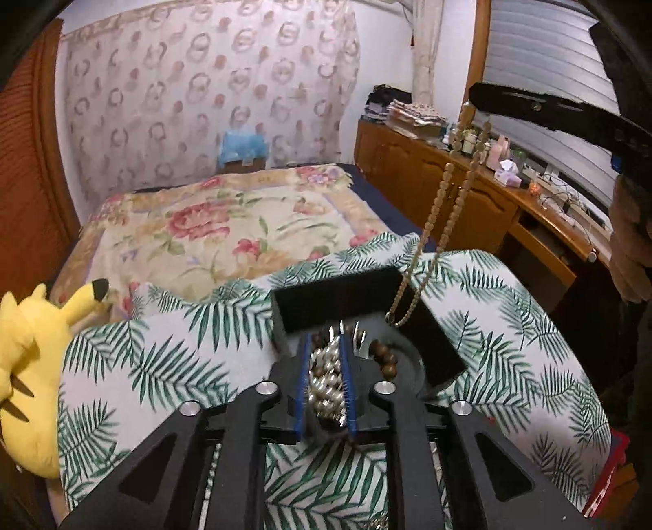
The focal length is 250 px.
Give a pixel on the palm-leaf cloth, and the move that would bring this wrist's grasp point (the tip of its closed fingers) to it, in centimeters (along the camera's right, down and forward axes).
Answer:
(171, 358), offset (-15.1, 4.5, 7.3)

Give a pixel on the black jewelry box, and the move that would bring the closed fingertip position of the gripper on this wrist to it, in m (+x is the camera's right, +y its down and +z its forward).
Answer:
[366,301], offset (0.044, -0.010, 0.130)

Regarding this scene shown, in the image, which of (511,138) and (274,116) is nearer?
(511,138)

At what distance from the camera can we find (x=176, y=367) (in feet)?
0.651

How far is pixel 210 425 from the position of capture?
0.061 meters

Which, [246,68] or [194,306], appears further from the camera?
[246,68]

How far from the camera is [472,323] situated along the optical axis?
27.7cm

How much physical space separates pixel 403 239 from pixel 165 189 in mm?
1160

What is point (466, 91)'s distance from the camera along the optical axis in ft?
4.025

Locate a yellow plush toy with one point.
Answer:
(29,367)

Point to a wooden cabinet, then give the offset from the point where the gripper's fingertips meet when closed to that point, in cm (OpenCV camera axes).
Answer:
[427, 170], offset (64.6, -71.5, 126.9)

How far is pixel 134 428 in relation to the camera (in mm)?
144

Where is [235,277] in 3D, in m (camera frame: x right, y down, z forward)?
(-0.251, 0.000, 0.671)

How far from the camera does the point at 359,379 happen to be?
0.285 ft

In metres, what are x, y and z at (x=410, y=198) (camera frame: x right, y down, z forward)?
(0.589, -0.549, 1.619)

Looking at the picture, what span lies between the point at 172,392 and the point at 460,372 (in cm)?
24.8

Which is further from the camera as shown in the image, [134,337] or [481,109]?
[134,337]

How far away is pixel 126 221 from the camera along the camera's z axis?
821mm

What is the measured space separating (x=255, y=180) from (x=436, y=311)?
1.125 metres

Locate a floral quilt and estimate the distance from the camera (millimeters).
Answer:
(228, 219), 905 millimeters

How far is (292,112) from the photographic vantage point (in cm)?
162.1

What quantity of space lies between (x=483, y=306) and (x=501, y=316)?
0.032m
